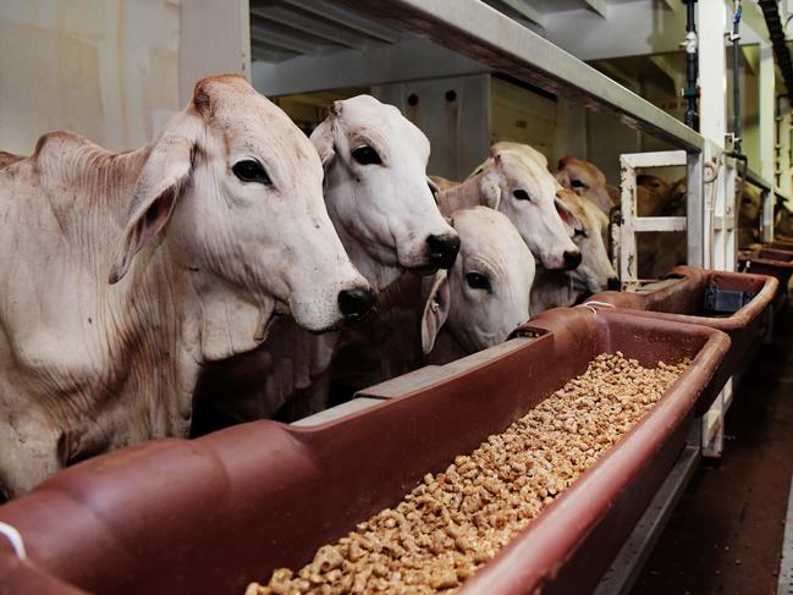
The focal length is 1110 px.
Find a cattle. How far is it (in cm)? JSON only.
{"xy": [372, 242], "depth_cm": 284.8}
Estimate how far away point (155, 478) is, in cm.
182.7
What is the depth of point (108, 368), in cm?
234.0
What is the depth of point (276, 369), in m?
2.82
